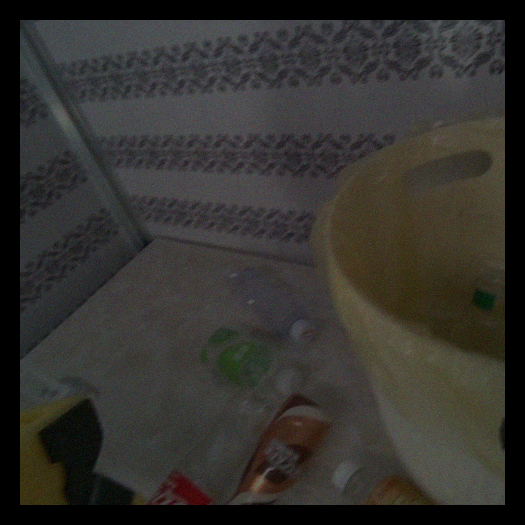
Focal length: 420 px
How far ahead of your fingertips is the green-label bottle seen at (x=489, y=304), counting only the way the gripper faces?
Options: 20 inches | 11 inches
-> 11 inches
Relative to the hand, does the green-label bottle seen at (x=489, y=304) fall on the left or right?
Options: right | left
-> right
